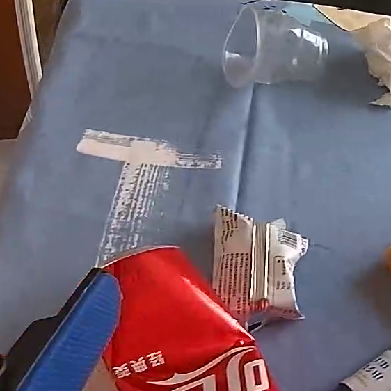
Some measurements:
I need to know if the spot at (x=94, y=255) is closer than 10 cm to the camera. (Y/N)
N
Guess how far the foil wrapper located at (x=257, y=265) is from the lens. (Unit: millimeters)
about 245 mm
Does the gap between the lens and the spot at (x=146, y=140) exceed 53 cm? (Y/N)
N
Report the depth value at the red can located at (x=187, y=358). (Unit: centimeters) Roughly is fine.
about 19 cm
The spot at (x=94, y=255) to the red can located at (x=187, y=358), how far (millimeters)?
about 114 mm
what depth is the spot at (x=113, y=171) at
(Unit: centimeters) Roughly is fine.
about 33 cm
